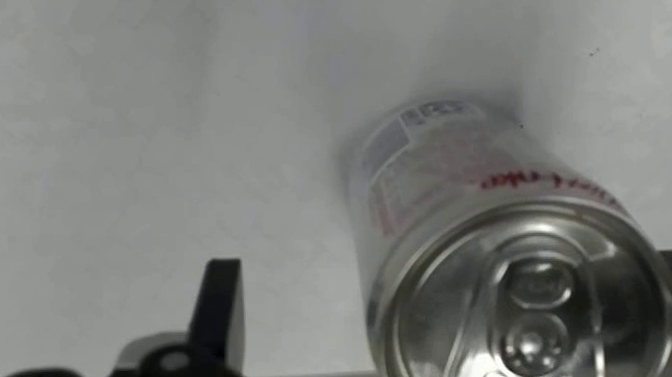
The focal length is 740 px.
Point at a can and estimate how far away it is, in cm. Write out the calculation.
Pixel: (527, 306)
Edge pixels: (363, 290), (655, 250)
Size in pixels = √((655 - 363)² + (290 - 250)²) = 295 px
Actual size ≈ 5.1 cm
Distance from the camera = focal length · actual size / size in pixels = 740 · 5.1 / 295 = 12.8 cm
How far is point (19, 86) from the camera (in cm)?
22.4
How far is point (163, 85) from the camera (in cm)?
22.3
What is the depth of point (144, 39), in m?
0.219
